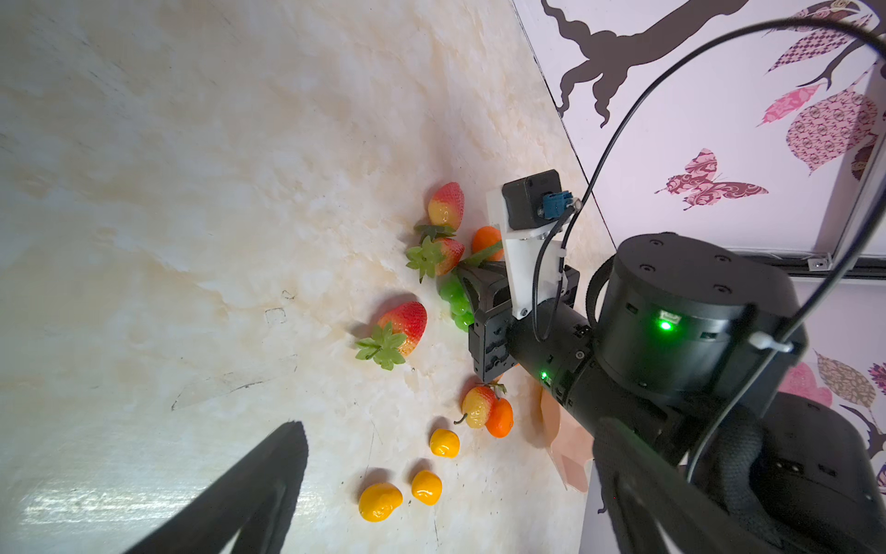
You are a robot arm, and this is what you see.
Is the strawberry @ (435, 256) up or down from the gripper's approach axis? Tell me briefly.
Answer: Shift down.
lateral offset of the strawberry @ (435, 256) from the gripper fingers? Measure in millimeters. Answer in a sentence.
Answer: The side offset from the fingertips to the strawberry @ (435, 256) works out to 9 mm left.
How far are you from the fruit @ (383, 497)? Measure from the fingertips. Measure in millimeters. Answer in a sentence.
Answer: From the fingertips, the distance to the fruit @ (383, 497) comes to 213 mm.
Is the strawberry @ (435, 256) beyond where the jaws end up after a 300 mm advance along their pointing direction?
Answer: No.
